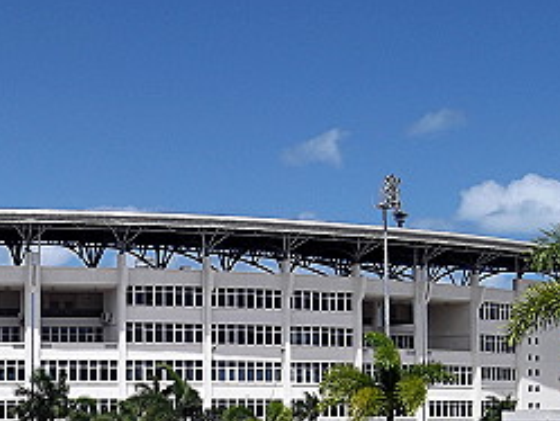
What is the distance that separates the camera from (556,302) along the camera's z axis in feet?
72.4

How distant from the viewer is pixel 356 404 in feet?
109

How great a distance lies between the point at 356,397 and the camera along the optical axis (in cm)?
3332

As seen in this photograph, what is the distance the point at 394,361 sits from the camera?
33.1 meters

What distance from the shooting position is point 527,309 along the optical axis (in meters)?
22.2
